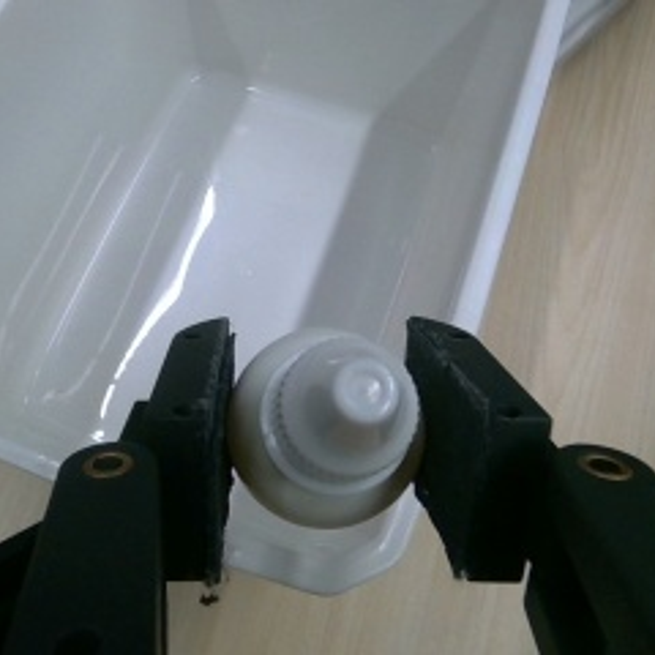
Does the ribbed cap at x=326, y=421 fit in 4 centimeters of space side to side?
Yes.
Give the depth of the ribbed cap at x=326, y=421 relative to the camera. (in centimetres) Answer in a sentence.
That's 8.0 centimeters.
